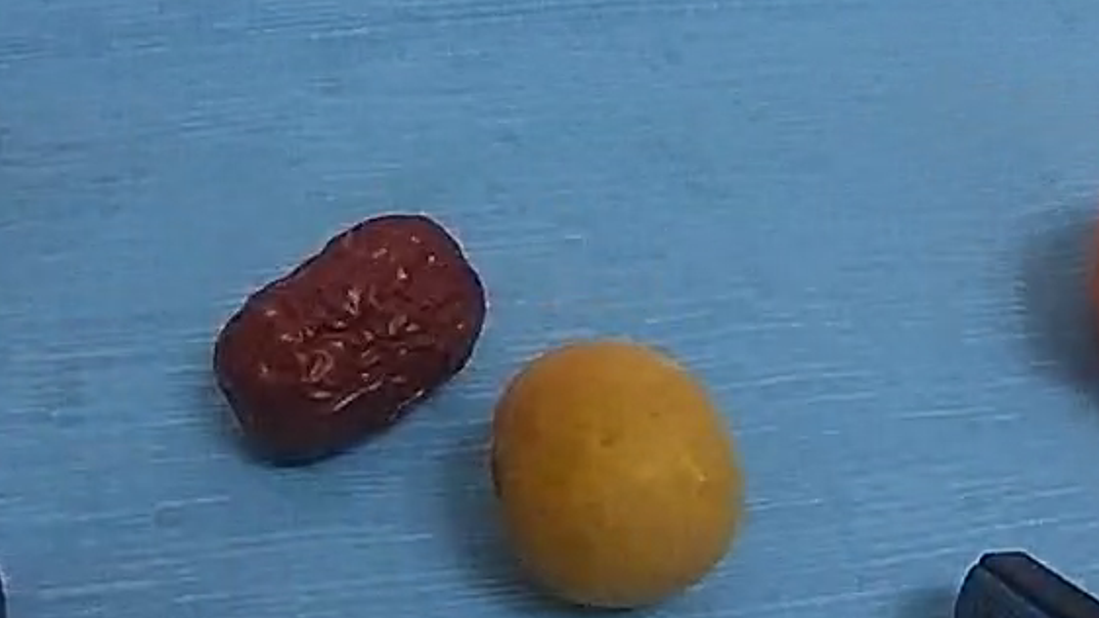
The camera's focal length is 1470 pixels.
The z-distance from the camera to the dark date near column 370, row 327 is 16 cm.
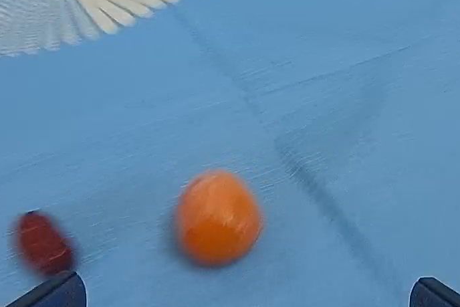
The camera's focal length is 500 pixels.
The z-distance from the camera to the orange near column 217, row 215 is 19 cm.
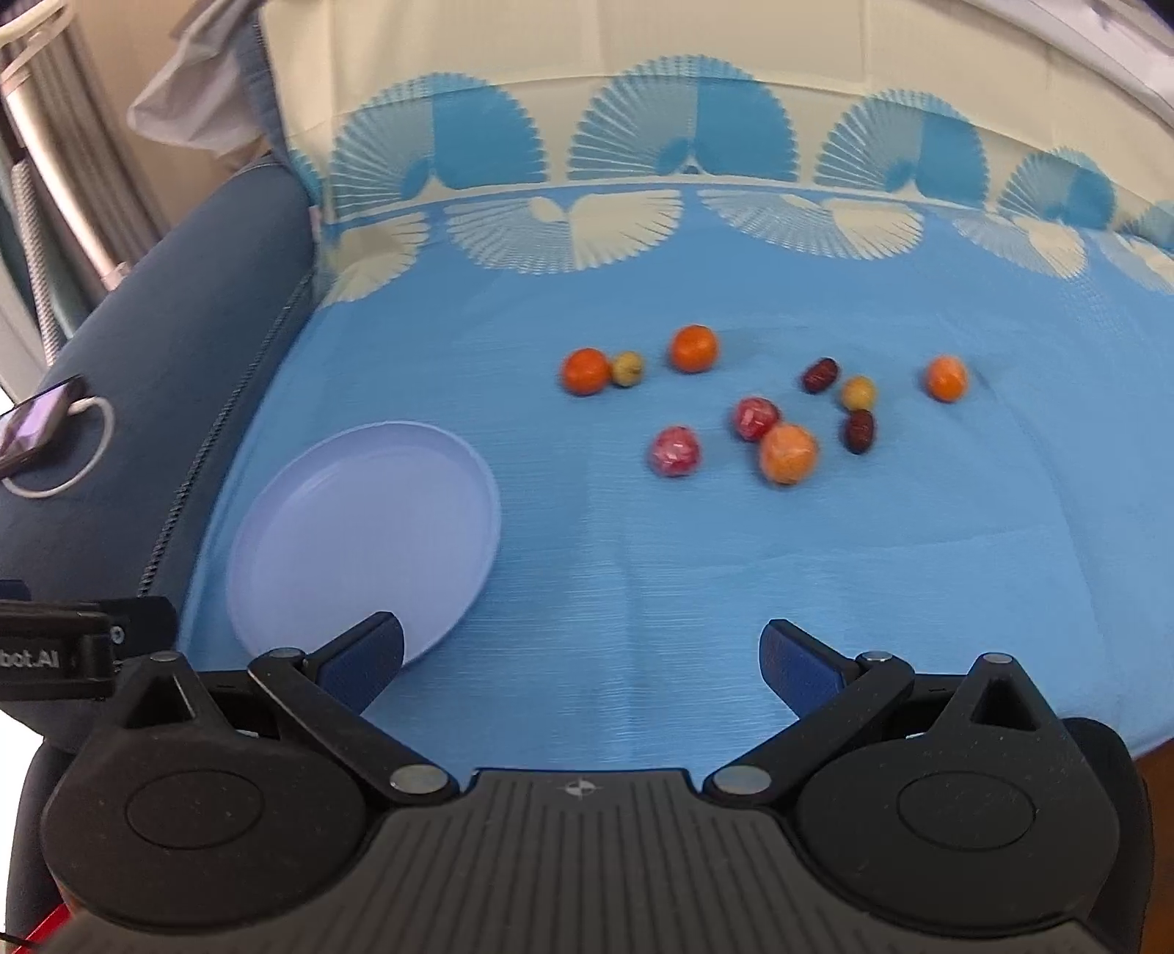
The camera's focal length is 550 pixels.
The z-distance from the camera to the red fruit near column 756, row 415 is 36 cm.
